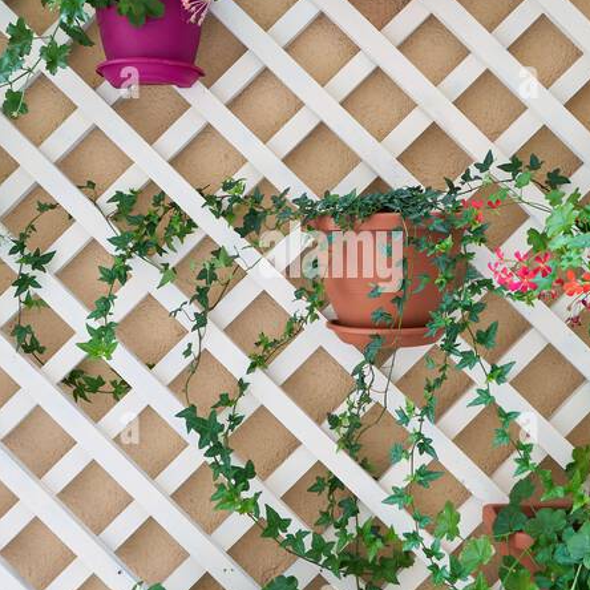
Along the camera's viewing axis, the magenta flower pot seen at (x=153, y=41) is 110.4 cm out.
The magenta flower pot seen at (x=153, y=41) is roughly 14.1 cm across.
